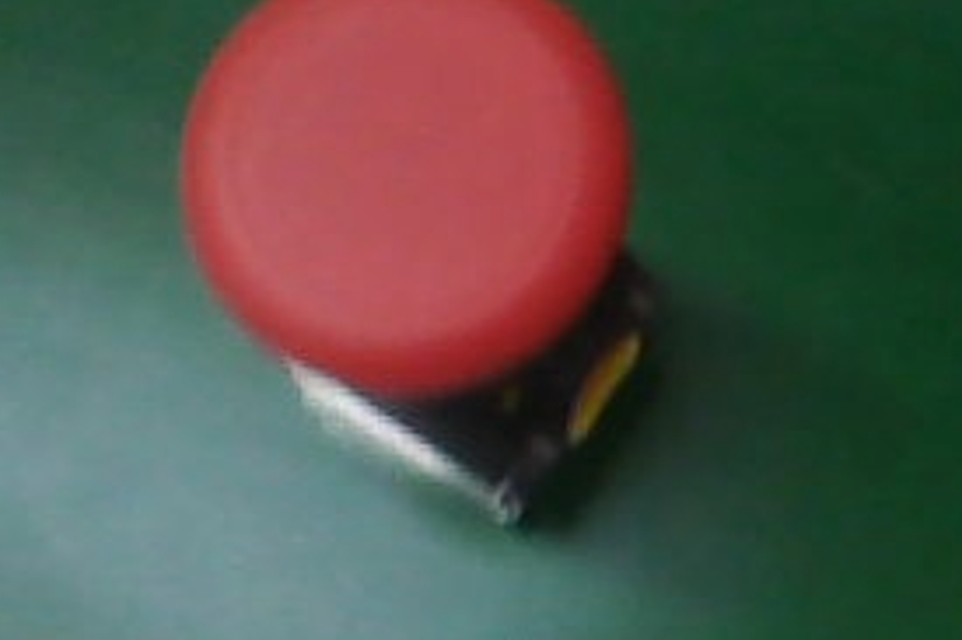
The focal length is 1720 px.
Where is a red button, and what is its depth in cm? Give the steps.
Location: (411, 138)
Opposite edges: (212, 70), (610, 269)
Size in the image = √((610 - 212)² + (269 - 70)²) = 445 px
True size ≈ 3.7 cm
Distance from the camera = focal length × true size / size in the image = 1720 × 3.7 / 445 = 14.3 cm
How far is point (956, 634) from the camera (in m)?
0.210
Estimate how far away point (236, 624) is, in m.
0.209
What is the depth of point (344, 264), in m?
0.137
